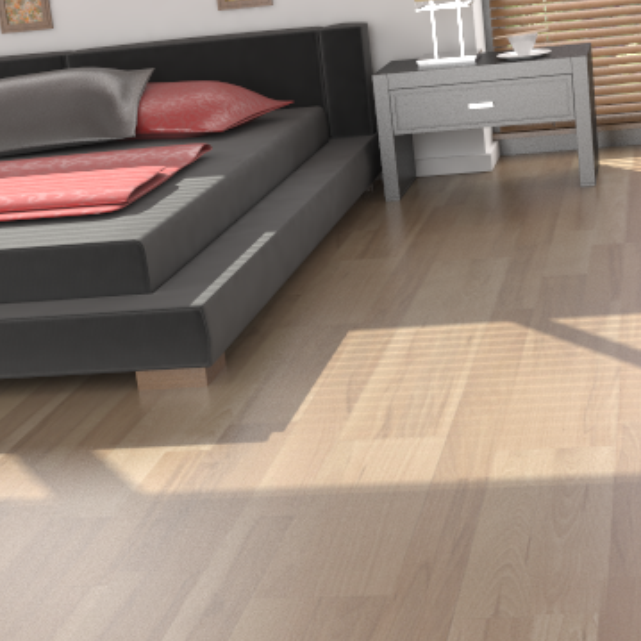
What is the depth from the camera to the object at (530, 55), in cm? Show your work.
Opposite edges: (496, 56), (550, 52)
True size across the view ≈ 18.0 cm
Size in the image = √((550 - 496)² + (56 - 52)²) = 54 px
Focal length ≈ 1580 px
Distance from the camera = focal length · true size / size in the image = 1580 · 18.0 / 54 = 526.7 cm
